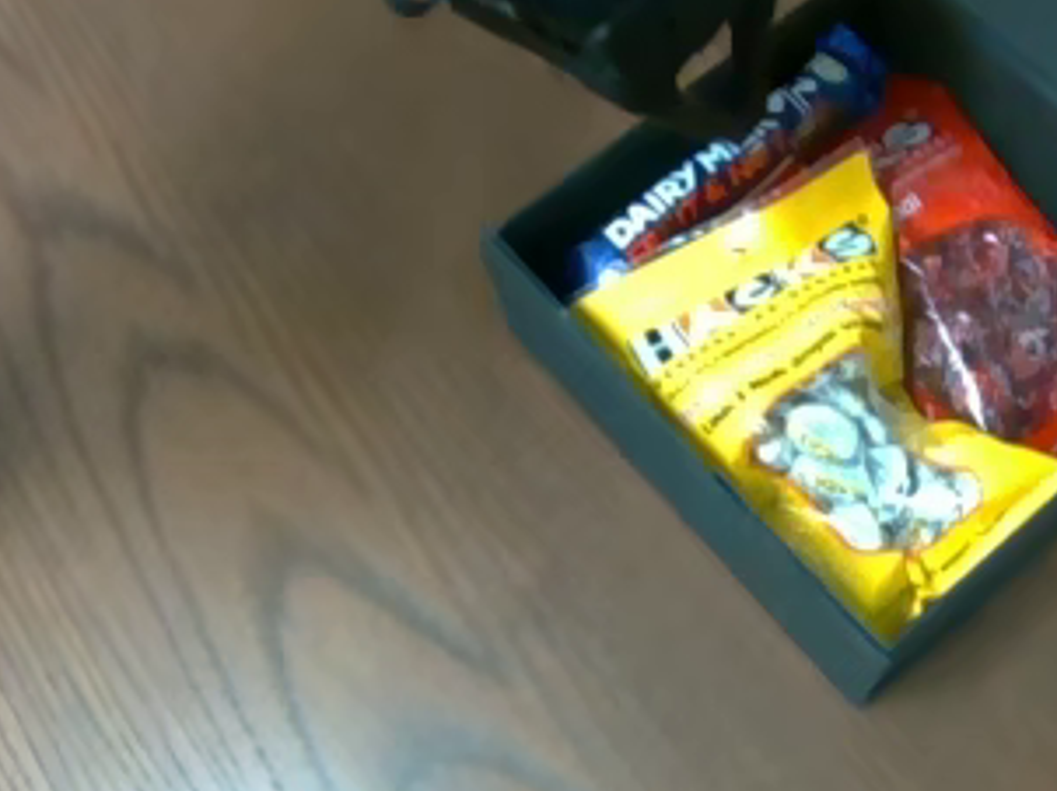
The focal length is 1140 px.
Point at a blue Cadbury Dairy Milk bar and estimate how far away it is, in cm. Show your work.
Pixel: (834, 96)
Edges: (609, 278), (872, 53)
Apparent span = √((872 - 609)² + (278 - 53)²) = 346 px
Real span ≈ 13.1 cm
Depth = focal length · real span / apparent span = 1140 · 13.1 / 346 = 43.2 cm
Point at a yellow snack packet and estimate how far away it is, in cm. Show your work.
Pixel: (747, 323)
Edges: (718, 229), (995, 541)
Apparent span = √((995 - 718)² + (541 - 229)²) = 417 px
Real span ≈ 13.9 cm
Depth = focal length · real span / apparent span = 1140 · 13.9 / 417 = 38.0 cm
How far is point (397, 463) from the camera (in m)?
0.45
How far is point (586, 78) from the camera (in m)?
0.29
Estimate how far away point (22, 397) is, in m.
0.48
